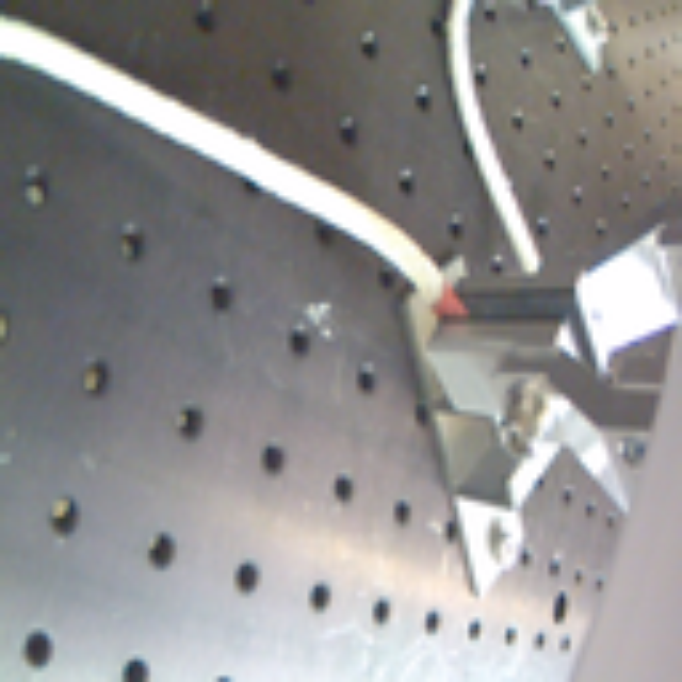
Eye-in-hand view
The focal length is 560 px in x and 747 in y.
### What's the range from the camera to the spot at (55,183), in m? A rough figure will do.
about 0.11 m

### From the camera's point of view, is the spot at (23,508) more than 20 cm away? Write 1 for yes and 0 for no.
0

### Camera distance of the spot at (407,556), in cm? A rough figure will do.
about 17 cm

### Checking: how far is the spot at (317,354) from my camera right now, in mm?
about 152 mm

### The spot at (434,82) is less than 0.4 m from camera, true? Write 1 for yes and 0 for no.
1

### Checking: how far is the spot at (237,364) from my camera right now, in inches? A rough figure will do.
about 5 in

